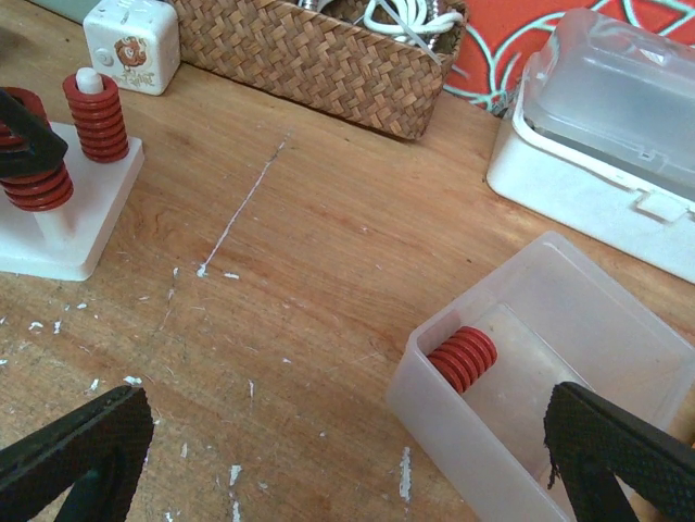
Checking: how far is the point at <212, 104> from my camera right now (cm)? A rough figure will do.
Roughly 38 centimetres.
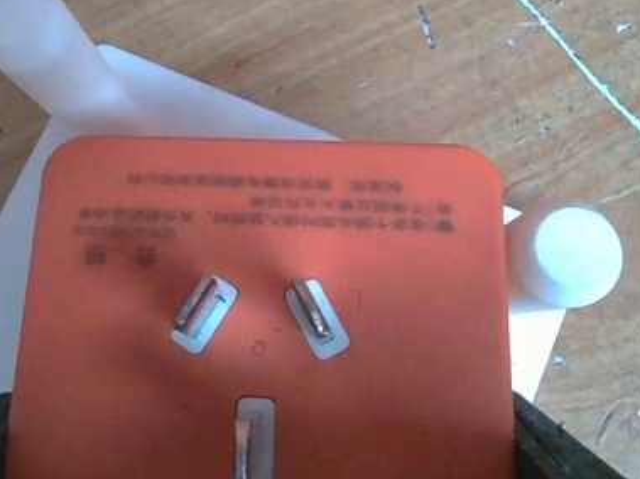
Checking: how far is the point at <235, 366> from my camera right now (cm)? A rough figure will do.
Roughly 8 centimetres.
